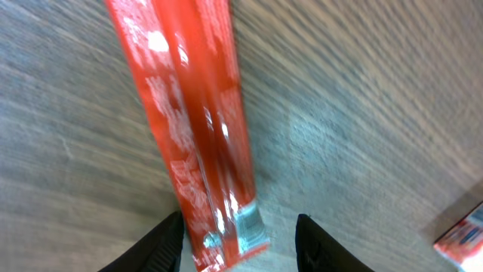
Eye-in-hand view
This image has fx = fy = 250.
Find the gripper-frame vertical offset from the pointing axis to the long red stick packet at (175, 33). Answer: Up by 2.7 inches.
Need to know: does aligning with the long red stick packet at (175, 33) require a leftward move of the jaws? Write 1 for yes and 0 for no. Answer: 1
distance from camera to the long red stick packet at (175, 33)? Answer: 2.7 inches.
